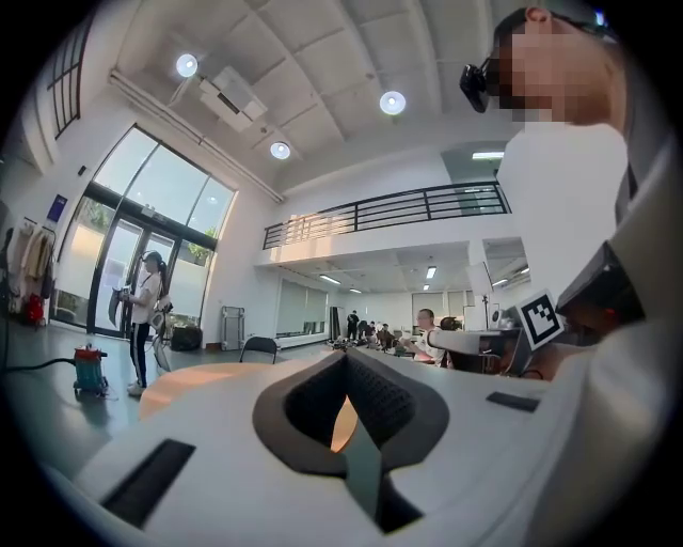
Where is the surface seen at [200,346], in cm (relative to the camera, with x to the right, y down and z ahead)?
(-311.3, 165.8, 268.5)

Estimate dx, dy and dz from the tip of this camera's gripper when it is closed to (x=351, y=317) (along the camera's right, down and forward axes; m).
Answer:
(0.410, 1.971, 6.748)

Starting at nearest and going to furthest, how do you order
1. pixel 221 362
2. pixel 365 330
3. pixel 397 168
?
pixel 221 362
pixel 397 168
pixel 365 330

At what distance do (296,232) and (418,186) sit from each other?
3158 millimetres

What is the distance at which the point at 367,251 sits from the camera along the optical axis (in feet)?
9.551

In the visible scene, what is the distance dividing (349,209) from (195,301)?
13.680ft

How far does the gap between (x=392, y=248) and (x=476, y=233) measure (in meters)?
1.441

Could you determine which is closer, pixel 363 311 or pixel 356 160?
pixel 356 160

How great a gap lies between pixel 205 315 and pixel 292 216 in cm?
341.9

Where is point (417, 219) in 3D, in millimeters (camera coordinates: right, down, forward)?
(1442, -986, 2842)

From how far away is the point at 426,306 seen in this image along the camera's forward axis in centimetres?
639.2

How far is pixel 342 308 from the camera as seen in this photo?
286.68 inches

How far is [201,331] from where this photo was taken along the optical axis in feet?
9.076

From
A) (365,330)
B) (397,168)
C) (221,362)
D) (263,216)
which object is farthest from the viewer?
(365,330)

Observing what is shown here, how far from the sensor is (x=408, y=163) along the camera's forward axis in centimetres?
321.4

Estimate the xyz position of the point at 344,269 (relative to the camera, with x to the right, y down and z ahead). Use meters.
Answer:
(0.063, -0.044, 4.675)

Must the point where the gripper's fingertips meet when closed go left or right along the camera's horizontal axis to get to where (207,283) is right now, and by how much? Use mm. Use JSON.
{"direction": "left", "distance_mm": 3212}

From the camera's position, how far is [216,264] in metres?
3.335

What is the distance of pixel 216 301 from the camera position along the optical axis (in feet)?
10.657

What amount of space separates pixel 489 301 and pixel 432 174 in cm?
277.6

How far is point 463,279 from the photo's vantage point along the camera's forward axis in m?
4.799

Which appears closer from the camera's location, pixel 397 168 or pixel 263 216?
pixel 397 168

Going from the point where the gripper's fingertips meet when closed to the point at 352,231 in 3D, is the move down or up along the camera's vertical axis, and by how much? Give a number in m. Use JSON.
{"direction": "up", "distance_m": 0.887}

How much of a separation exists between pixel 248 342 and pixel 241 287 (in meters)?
2.619

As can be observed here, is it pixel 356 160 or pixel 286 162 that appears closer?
pixel 356 160

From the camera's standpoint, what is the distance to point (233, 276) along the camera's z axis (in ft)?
12.160

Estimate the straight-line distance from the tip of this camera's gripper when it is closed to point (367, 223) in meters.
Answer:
3.366
